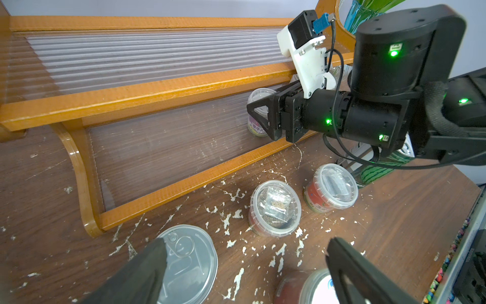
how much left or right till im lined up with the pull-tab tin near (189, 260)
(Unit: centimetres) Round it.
Left by 6 cm

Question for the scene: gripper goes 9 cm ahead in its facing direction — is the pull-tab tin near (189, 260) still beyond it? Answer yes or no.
No

